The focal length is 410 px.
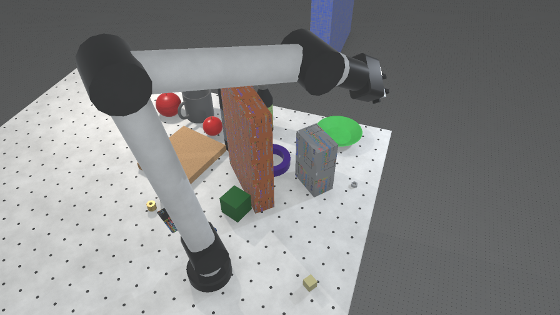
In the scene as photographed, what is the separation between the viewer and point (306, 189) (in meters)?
1.121

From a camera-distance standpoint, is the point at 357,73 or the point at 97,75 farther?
the point at 357,73

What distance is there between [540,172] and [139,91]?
2.284m

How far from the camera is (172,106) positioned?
1.303 m

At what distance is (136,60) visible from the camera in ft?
1.678

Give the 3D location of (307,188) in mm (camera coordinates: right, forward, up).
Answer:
(76, 1114, -84)

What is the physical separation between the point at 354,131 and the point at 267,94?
0.303 metres

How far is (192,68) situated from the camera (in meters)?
0.545

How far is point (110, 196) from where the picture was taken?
3.630 ft

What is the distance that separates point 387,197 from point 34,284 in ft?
5.180

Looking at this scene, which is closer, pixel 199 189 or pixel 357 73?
pixel 357 73

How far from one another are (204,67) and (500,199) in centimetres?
194.4

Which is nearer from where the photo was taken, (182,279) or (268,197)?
(182,279)

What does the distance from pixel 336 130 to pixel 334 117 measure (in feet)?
0.154

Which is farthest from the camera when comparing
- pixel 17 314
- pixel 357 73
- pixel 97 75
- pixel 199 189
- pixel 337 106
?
pixel 337 106

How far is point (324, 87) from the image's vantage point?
0.646 m

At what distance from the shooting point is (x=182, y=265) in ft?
3.131

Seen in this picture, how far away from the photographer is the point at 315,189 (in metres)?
1.077

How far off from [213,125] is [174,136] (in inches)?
4.93

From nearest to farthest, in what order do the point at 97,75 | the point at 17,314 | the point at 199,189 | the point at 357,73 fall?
1. the point at 97,75
2. the point at 357,73
3. the point at 17,314
4. the point at 199,189

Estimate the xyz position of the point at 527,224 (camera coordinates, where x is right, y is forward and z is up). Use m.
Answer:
(1.169, 1.929, -0.318)

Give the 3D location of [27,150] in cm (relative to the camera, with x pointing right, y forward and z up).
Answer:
(-76.8, 123.9, 2.2)

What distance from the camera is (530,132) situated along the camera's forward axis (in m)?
2.404
